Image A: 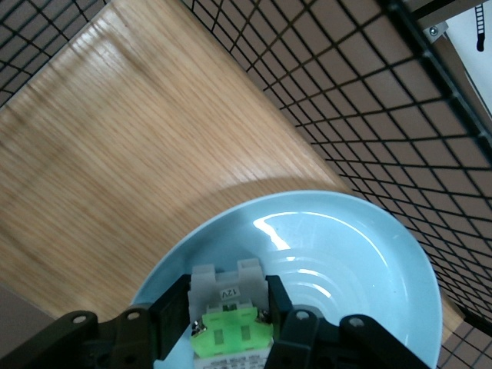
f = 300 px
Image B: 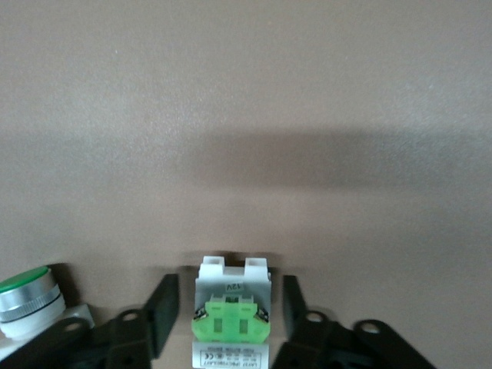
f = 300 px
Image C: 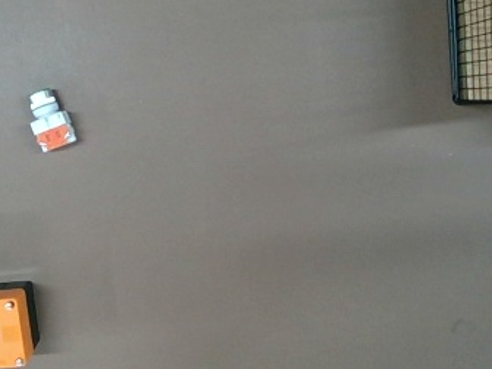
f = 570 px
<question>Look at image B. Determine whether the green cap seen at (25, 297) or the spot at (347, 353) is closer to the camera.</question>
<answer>The spot at (347, 353).</answer>
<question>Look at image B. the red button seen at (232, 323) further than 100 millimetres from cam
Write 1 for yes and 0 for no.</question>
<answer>1</answer>
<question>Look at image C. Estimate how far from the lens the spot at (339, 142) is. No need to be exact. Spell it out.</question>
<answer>Six hundred forty-two millimetres.</answer>
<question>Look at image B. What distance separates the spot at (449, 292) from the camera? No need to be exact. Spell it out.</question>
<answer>One hundred sixty-two millimetres.</answer>
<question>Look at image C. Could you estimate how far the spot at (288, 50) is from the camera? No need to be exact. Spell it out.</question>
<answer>Six hundred twenty-one millimetres.</answer>
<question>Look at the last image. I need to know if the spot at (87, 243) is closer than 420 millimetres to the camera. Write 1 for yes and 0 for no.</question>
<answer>0</answer>
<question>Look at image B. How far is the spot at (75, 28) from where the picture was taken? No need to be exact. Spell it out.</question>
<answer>One hundred forty-three millimetres.</answer>
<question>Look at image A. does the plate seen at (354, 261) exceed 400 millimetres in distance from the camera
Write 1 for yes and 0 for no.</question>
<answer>0</answer>
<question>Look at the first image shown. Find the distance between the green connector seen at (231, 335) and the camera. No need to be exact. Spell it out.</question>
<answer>One hundred thirty-two millimetres.</answer>
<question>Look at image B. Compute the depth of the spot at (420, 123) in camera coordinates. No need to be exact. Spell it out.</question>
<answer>One hundred forty-eight millimetres.</answer>
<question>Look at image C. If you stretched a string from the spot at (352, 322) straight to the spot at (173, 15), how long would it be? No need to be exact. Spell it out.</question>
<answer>Four hundred millimetres.</answer>
